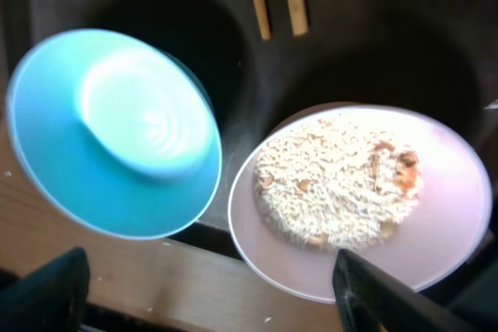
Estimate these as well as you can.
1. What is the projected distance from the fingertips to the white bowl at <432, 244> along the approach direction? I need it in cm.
5.6 centimetres
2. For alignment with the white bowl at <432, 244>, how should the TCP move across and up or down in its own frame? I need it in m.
0.121 metres right, 0.034 metres down
